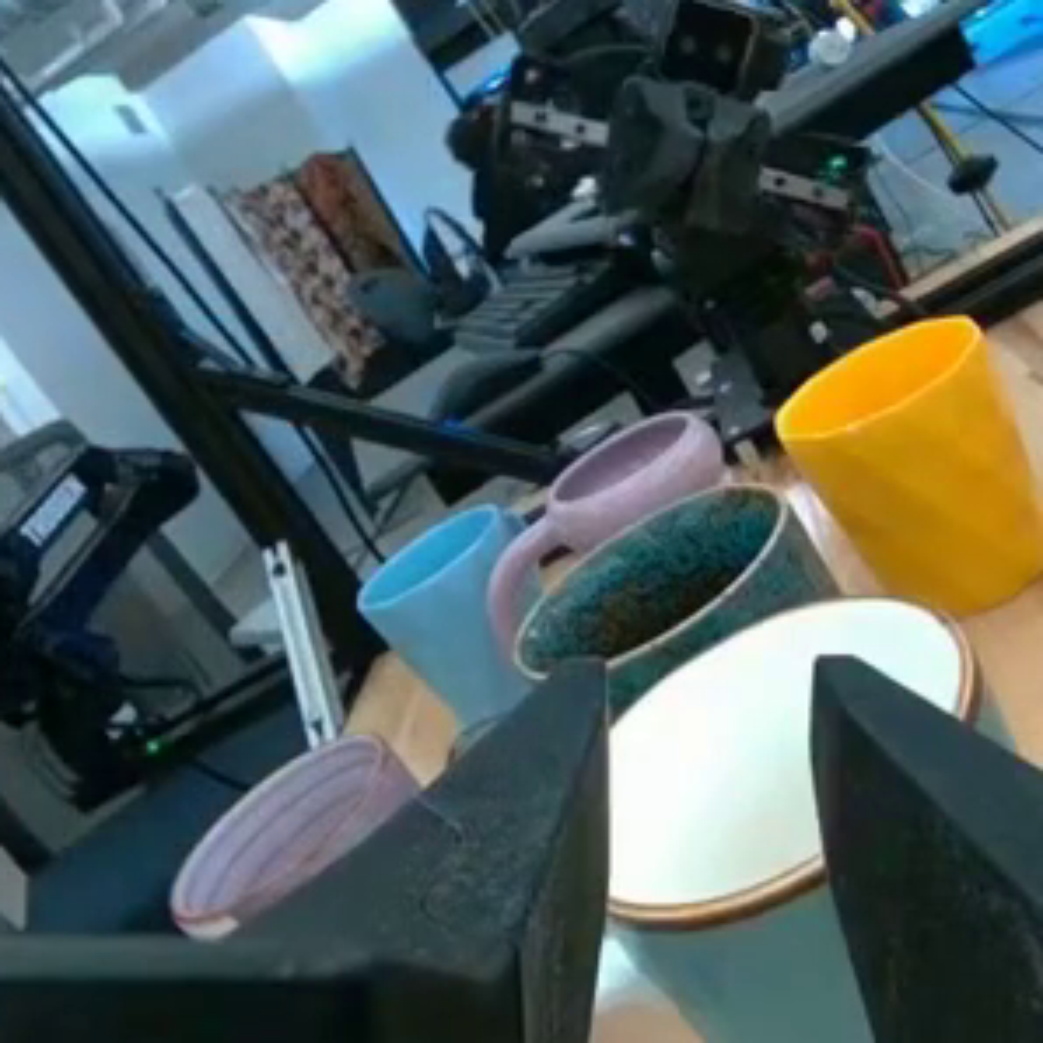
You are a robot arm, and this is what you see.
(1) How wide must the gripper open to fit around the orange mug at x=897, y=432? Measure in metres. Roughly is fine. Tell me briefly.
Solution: The real width of the orange mug at x=897, y=432 is roughly 0.07 metres.
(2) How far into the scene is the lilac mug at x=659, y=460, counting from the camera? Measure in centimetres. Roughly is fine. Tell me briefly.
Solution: The lilac mug at x=659, y=460 appears at a camera distance of 50 centimetres.
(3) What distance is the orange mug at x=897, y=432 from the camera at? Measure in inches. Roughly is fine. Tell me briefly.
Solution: The orange mug at x=897, y=432 sits 17 inches from the camera.
